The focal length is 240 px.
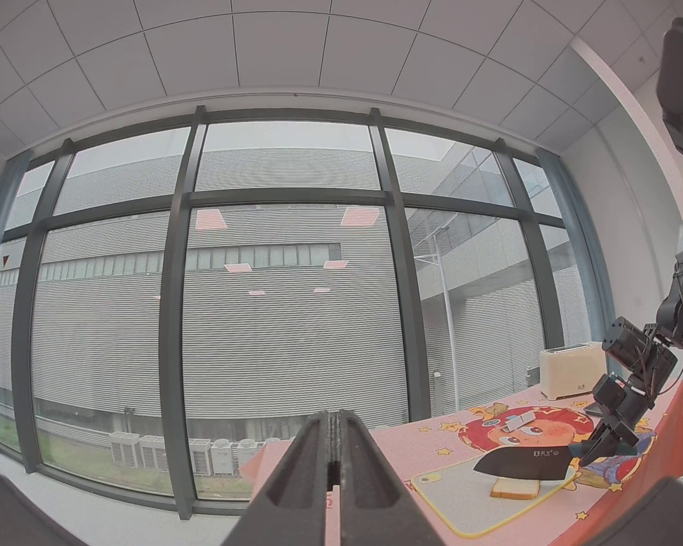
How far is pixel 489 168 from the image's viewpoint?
2.211 m

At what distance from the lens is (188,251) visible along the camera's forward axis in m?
1.412

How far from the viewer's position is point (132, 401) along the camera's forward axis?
104.1cm

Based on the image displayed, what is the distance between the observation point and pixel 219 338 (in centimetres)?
130.8

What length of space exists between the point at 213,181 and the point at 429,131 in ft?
6.416

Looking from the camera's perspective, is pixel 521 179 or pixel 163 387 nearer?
pixel 163 387

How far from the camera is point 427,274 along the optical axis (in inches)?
65.39

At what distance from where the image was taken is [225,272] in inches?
56.02

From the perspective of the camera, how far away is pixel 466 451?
438 mm

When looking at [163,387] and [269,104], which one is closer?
[163,387]

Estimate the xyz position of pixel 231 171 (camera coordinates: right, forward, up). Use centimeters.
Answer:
(-79.2, 162.3, 75.8)

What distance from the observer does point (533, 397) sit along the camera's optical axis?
67.2 centimetres

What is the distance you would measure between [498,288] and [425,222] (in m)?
0.806

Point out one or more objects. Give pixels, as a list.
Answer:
- knife (527, 462)
- bread (516, 490)

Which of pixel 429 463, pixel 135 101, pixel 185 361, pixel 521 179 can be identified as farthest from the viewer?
pixel 521 179

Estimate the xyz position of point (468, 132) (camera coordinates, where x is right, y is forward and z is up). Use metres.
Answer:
(1.312, 2.188, 1.453)

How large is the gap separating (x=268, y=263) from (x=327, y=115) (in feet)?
4.546

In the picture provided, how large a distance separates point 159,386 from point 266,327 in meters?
0.704
